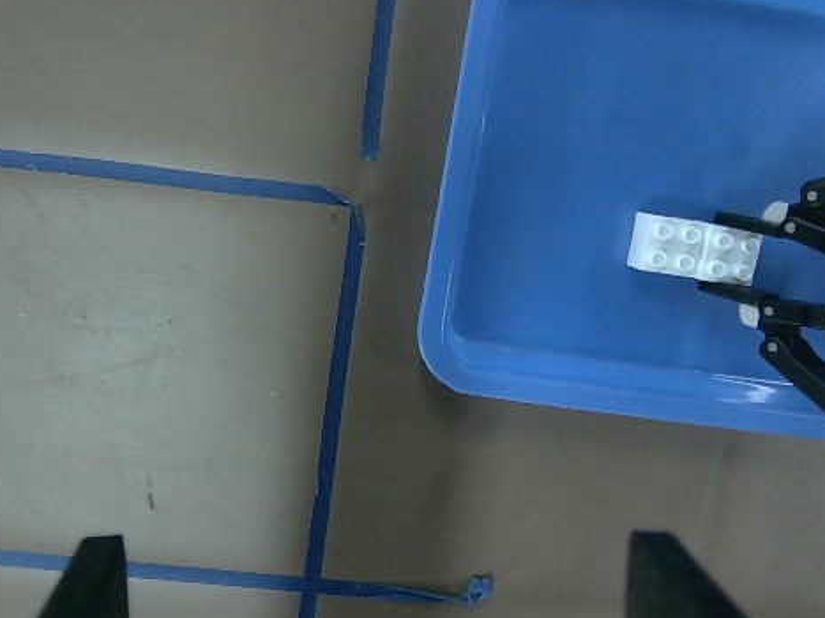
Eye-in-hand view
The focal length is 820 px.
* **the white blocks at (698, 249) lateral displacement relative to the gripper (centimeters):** 20.3 to the right
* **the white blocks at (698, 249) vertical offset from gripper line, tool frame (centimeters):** 2.2 up
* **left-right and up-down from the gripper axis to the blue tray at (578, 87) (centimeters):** 13.5 to the right, 11.4 up
